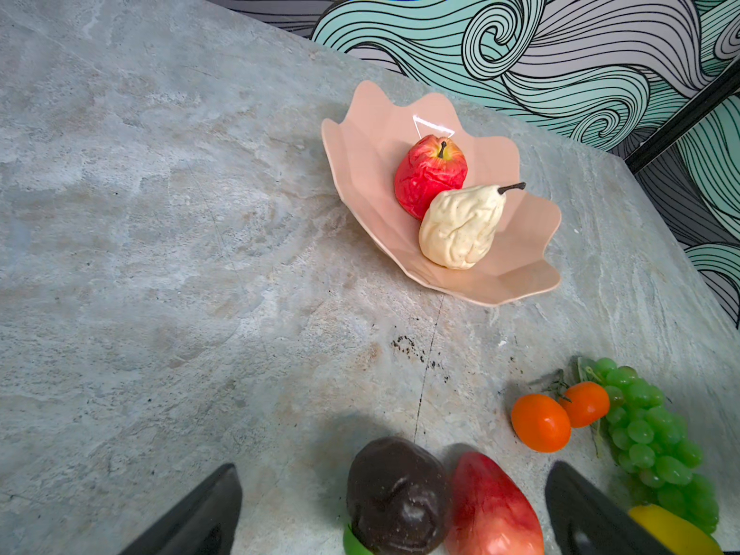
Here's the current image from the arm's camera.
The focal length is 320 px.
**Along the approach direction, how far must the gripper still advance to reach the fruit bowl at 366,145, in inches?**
11.5

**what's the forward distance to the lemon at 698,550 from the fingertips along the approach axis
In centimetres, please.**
6.0

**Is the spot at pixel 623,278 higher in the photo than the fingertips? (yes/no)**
yes

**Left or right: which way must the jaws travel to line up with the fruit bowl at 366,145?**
left

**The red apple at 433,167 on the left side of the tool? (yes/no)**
no

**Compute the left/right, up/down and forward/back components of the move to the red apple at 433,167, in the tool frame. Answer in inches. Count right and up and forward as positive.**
[1.6, 2.1, 9.8]

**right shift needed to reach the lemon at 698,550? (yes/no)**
yes

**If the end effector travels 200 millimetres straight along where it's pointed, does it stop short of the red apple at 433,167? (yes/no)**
yes

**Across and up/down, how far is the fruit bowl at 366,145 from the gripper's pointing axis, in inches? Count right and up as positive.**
[-0.9, 2.6]

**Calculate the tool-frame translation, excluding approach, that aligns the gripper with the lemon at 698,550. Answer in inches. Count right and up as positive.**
[8.5, -6.4]

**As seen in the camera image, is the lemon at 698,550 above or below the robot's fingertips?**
below

